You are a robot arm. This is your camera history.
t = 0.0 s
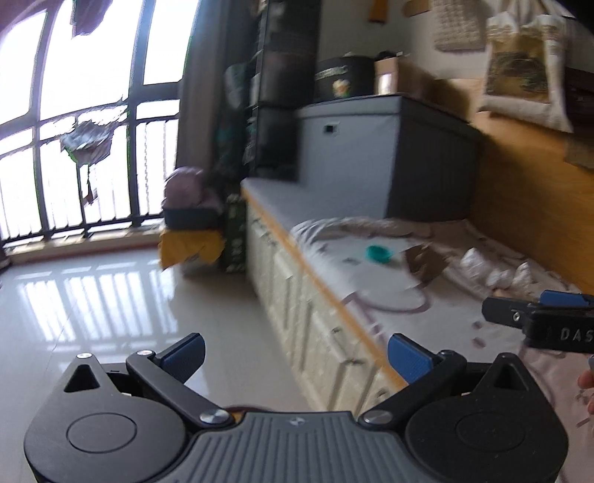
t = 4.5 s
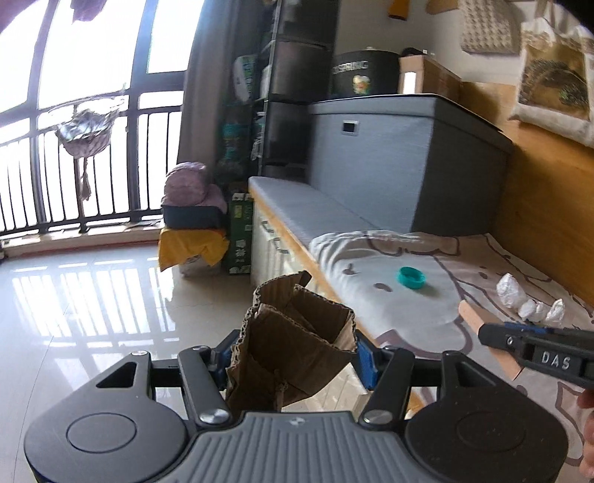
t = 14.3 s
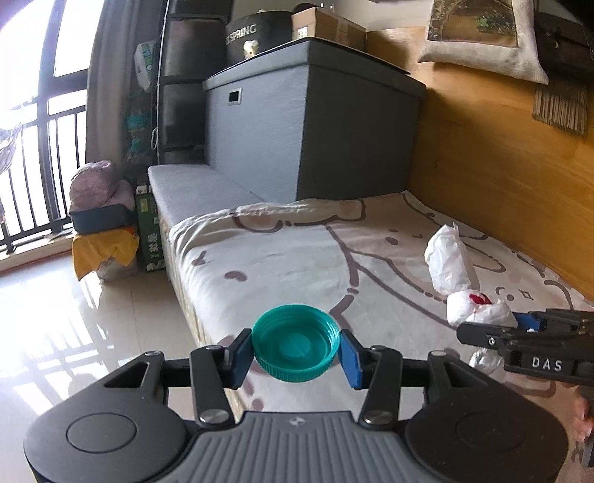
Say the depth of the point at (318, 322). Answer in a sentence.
The depth is 15 centimetres.
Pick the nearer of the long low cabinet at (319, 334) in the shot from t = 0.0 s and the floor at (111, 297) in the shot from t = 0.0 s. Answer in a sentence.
The nearer one is the long low cabinet.
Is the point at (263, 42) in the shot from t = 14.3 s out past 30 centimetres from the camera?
Yep
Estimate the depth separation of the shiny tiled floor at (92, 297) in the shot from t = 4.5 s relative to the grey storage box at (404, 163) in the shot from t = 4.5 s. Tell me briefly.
54 centimetres, approximately.
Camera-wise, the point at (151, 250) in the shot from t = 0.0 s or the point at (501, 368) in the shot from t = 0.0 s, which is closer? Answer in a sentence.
The point at (501, 368) in the shot from t = 0.0 s is nearer.
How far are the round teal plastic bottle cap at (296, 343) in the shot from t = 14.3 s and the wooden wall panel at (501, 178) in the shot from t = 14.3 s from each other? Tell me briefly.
Roughly 62 centimetres in a straight line.
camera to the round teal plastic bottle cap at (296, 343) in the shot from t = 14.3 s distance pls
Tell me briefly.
14 centimetres.
